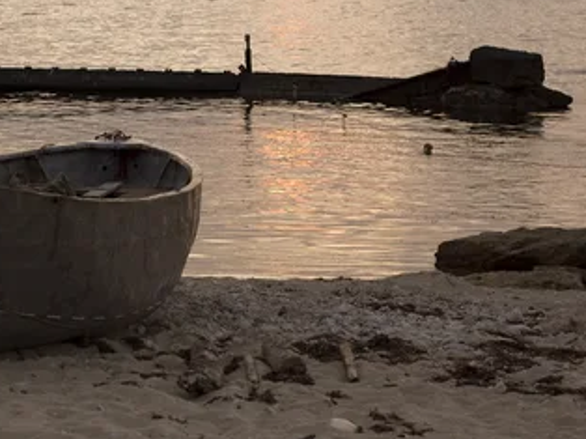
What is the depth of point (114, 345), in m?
10.008
